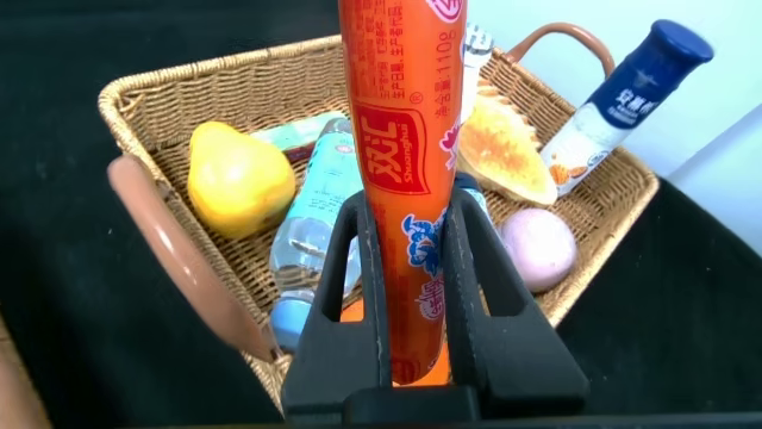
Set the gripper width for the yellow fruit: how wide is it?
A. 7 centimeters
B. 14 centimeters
A
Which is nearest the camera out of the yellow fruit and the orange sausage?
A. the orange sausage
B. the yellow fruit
A
